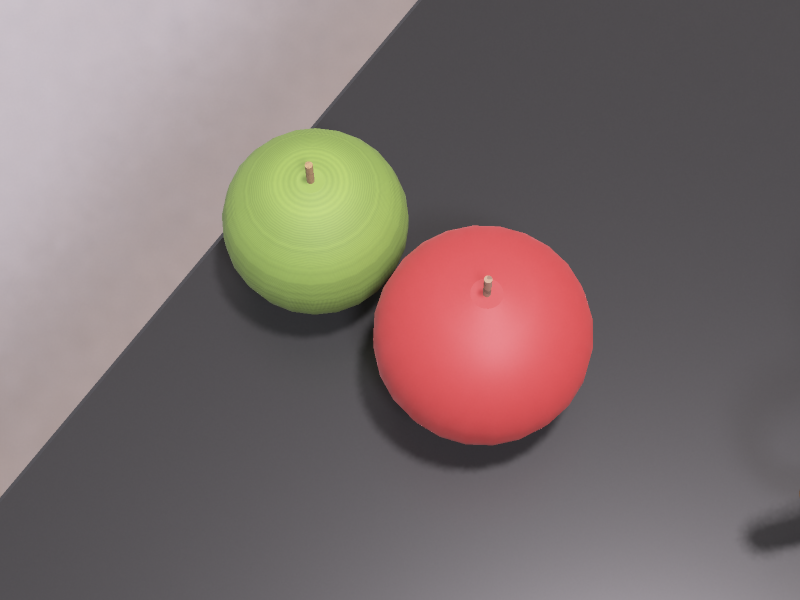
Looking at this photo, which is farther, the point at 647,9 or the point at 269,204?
the point at 647,9

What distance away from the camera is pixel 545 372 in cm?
48.2

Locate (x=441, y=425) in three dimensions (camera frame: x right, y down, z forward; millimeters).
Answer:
(13, 39, 493)

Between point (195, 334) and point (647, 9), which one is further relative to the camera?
point (647, 9)

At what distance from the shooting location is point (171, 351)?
21.41 inches

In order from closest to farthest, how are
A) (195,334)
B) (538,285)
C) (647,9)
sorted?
(538,285) → (195,334) → (647,9)

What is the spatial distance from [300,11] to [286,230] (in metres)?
0.952

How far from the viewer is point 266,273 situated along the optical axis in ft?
1.676

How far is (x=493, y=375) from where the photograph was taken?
47.8 centimetres

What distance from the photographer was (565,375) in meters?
0.488

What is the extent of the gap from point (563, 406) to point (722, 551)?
0.072 m

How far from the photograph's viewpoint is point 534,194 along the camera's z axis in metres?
0.567

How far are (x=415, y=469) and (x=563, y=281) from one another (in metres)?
0.083

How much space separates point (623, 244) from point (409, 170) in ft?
0.263

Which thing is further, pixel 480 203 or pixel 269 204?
pixel 480 203

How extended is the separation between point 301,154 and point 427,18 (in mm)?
112

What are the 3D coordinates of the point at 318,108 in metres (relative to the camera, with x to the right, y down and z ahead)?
(-0.081, -0.190, 1.592)

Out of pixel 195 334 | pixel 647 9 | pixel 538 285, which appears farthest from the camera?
pixel 647 9

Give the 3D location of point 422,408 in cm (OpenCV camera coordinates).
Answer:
(0.7, 3.3, 49.2)

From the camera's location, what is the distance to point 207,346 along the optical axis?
0.544 m

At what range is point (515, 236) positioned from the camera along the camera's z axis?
0.499m

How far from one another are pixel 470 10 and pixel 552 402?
17.8 centimetres

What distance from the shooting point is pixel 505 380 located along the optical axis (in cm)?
47.9
